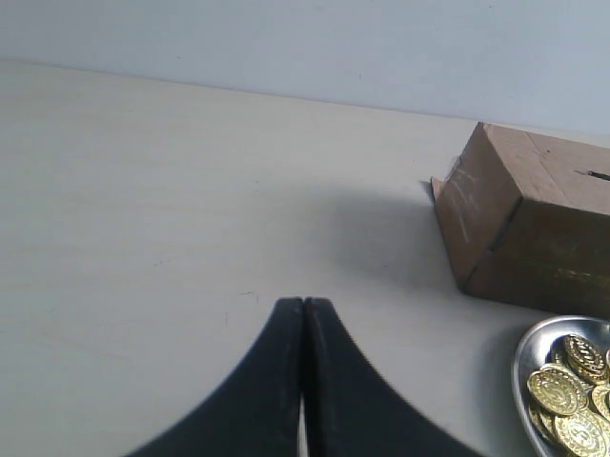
### Please report the distance between the lens and point x=121, y=184.
43.7 cm.

### Is there a plate in view?
Yes.

### At which pixel can you see the box, and how far away, in centimeters?
x=528, y=224, 35.7 cm

